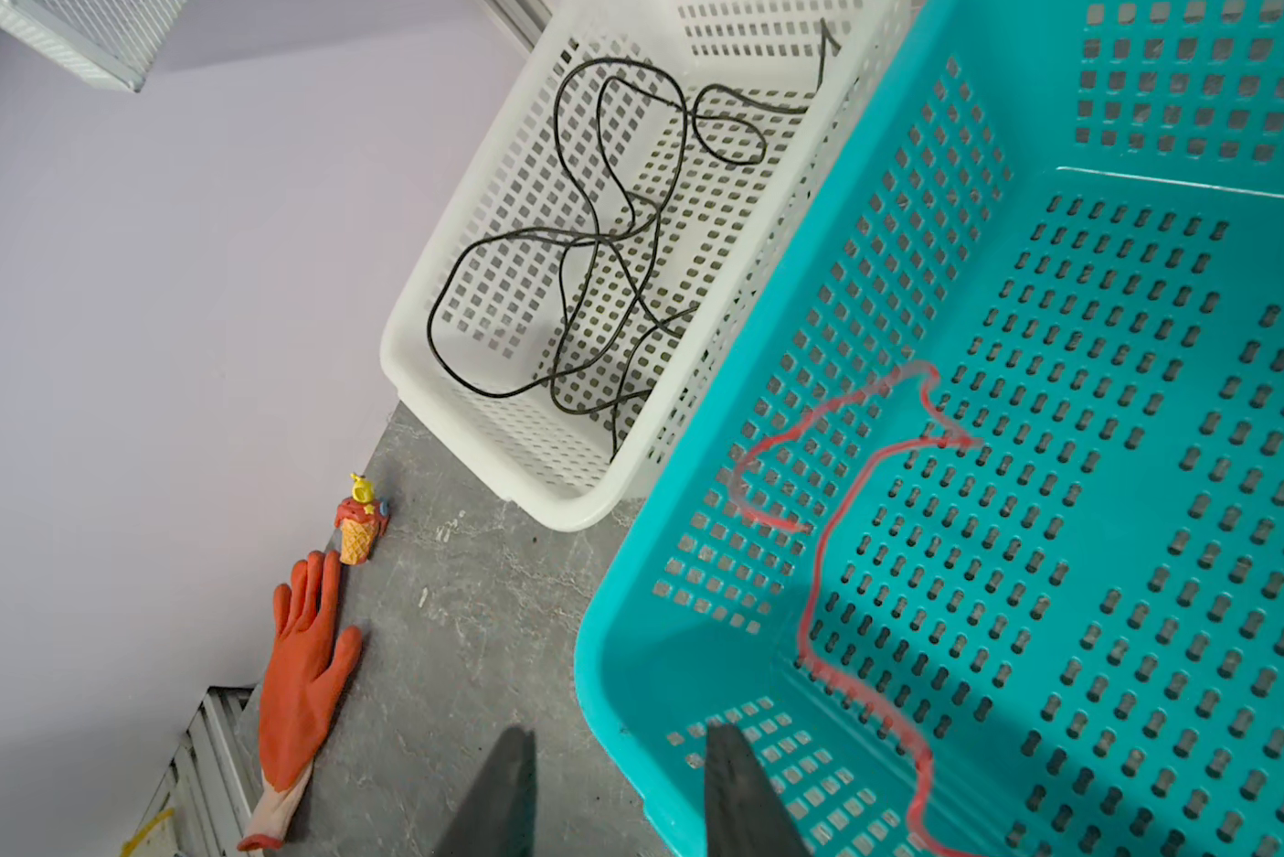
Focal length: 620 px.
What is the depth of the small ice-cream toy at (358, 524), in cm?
51.7
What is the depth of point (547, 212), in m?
0.48
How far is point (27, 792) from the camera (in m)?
0.55
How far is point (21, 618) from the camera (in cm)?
50.7
